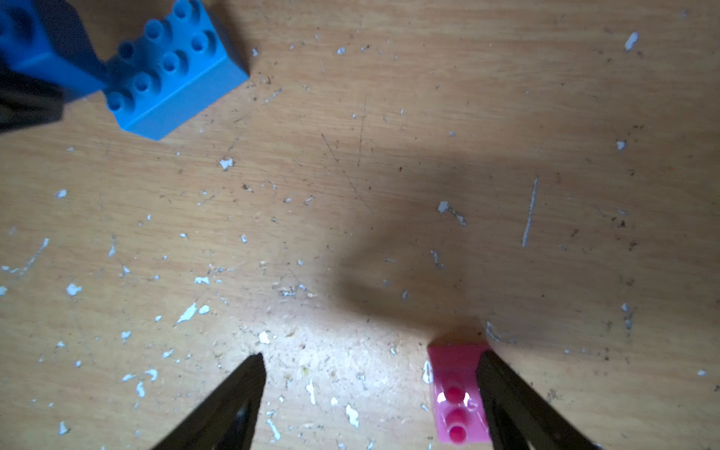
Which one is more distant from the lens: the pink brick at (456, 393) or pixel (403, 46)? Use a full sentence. Between the pink brick at (456, 393) and pixel (403, 46), the one lying at greater depth is pixel (403, 46).
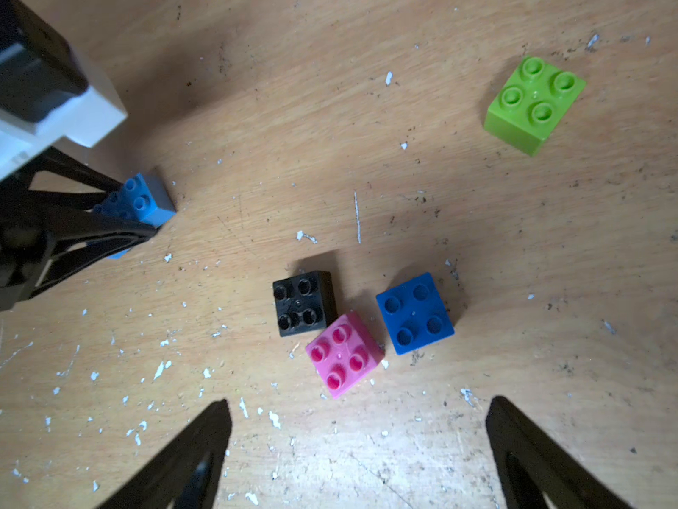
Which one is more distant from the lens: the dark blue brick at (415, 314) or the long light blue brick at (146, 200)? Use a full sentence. Between the dark blue brick at (415, 314) and the long light blue brick at (146, 200), the one lying at greater depth is the long light blue brick.
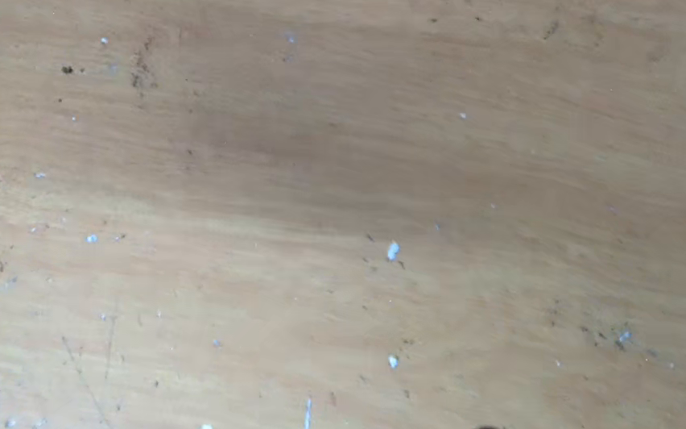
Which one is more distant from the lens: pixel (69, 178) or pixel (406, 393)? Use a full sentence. Between pixel (69, 178) and pixel (406, 393), the one lying at greater depth is pixel (406, 393).
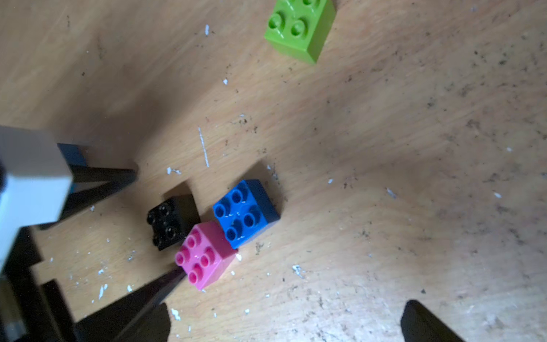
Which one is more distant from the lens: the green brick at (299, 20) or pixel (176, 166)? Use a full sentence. Between the green brick at (299, 20) and pixel (176, 166), the one lying at greater depth is pixel (176, 166).
